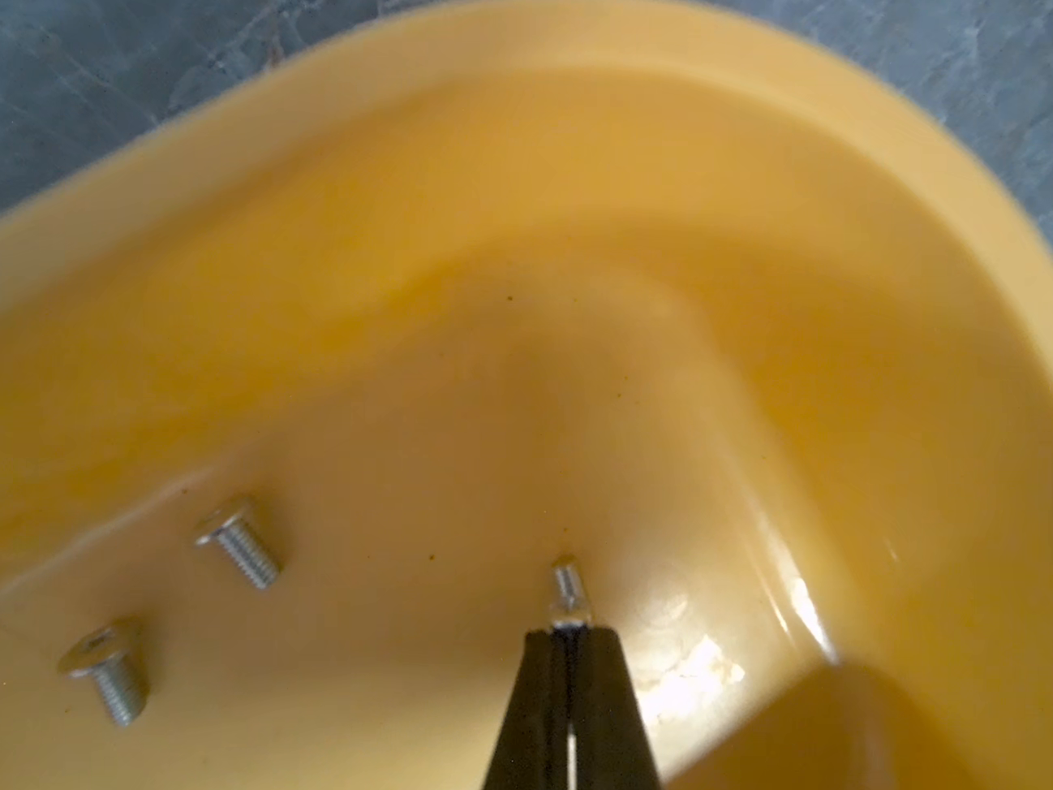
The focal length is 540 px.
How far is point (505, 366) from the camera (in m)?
0.10
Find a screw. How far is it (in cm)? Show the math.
Position in the image: (101, 659)
Edges: (83, 637), (146, 693)
Size in pixels = √((146 - 83)² + (693 - 637)²) = 84 px
Real size ≈ 1.5 cm
Depth = focal length × real size / size in pixels = 540 × 1.5 / 84 = 9.6 cm
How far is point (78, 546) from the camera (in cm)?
10.0
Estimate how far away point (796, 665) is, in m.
0.11
